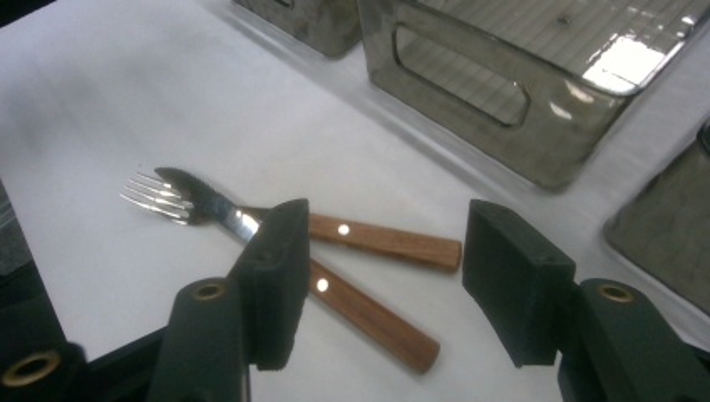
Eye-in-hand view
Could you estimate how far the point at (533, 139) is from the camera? 17.9 cm
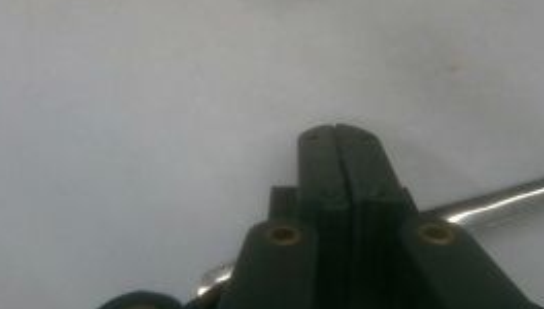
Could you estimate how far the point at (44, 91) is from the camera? 12.6 cm
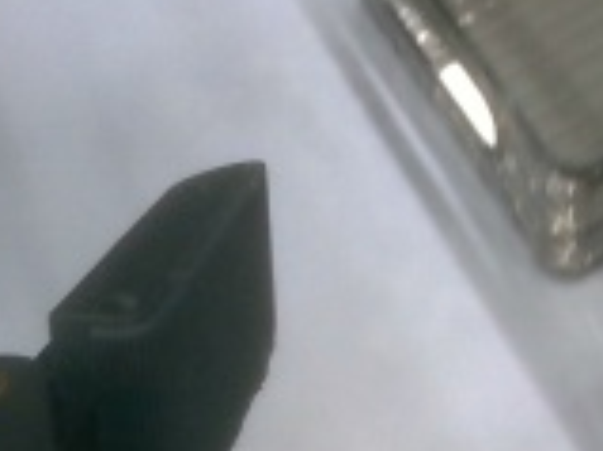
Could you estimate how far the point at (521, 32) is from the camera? 29.9 cm
